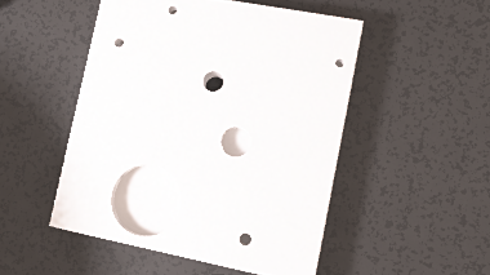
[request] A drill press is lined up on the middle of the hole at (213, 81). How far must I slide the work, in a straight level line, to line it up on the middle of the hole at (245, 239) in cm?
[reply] 8.3 cm.
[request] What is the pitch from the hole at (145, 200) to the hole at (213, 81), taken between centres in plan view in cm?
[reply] 7.1 cm.
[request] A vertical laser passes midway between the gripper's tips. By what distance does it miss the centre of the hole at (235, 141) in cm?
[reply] 5.2 cm.
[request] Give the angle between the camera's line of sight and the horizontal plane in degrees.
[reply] 82 deg.
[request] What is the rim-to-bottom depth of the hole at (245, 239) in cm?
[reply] 1.0 cm.
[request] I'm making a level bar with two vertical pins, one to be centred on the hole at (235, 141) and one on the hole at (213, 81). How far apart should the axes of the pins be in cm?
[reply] 3.4 cm.
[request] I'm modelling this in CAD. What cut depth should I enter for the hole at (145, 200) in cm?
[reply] 0.5 cm.
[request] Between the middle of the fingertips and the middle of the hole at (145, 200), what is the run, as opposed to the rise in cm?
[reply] 4.3 cm.
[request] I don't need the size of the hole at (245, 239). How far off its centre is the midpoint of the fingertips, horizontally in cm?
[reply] 1.4 cm.
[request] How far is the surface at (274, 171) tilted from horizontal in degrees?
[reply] 0 deg.
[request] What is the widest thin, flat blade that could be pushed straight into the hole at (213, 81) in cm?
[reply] 1.1 cm.
